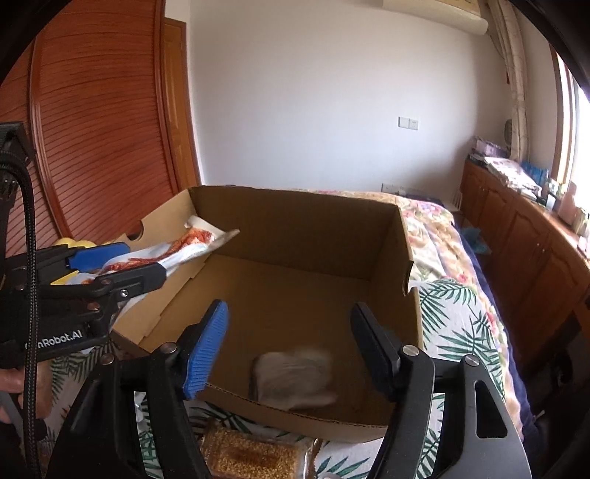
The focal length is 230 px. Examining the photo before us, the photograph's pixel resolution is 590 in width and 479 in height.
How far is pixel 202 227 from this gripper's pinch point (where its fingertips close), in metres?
0.12

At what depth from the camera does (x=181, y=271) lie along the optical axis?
30.7 centimetres

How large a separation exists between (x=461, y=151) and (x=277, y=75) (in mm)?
1662

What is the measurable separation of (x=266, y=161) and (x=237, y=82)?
79.8cm

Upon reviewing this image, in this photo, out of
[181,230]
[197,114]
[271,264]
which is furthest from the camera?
[197,114]

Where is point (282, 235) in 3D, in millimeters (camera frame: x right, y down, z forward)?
(-9, -12, 312)

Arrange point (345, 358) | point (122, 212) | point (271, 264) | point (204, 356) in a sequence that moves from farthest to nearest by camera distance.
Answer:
point (122, 212), point (271, 264), point (345, 358), point (204, 356)

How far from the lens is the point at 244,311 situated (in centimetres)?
27.5

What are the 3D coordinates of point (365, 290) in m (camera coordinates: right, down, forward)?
(0.105, 0.064, 0.293)

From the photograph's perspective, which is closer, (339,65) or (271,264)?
(271,264)

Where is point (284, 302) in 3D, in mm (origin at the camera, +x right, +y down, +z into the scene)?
(-6, 75, 286)

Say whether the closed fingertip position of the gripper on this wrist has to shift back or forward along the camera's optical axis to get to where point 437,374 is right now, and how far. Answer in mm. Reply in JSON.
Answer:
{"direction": "back", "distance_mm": 69}

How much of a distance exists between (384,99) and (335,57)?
0.51m

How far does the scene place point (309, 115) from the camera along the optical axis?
5.314ft

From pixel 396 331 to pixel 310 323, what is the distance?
128 millimetres

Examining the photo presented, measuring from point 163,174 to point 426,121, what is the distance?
1.88 m

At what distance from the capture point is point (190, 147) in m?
1.90

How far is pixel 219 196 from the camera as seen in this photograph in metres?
0.31

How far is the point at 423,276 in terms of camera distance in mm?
655

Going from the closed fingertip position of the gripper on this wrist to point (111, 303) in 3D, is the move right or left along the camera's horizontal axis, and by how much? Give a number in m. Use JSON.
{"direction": "left", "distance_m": 0.091}

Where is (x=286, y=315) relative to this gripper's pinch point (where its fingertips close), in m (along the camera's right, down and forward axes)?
(-0.004, 0.051, 0.140)

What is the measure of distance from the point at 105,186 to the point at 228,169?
58.88 inches

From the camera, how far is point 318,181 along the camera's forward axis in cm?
194.5

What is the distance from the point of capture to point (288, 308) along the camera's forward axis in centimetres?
27.8

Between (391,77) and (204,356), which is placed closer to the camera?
(204,356)

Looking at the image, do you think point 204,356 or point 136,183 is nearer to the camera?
point 204,356

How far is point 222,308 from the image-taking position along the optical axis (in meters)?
0.11
